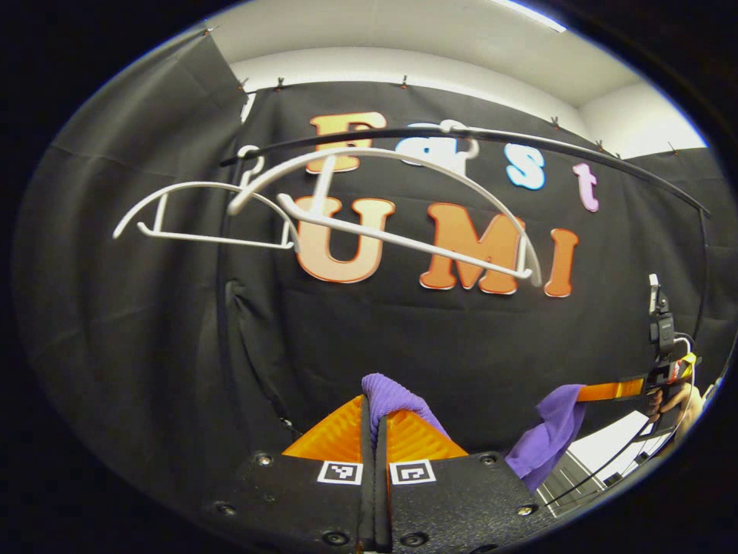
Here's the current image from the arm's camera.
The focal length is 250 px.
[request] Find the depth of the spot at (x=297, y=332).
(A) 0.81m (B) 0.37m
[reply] A
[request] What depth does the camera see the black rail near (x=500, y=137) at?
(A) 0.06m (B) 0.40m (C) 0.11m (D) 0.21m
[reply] D
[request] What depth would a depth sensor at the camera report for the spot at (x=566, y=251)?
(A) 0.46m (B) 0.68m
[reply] B
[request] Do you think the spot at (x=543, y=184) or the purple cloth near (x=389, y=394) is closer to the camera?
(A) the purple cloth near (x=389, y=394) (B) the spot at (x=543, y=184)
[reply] A
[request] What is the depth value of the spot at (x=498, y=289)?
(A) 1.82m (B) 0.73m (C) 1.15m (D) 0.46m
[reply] B
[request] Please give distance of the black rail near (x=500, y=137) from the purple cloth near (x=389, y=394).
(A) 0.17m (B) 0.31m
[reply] B
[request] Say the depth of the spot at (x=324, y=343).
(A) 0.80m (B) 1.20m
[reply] A
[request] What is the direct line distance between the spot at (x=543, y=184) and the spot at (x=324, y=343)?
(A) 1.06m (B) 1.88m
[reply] A
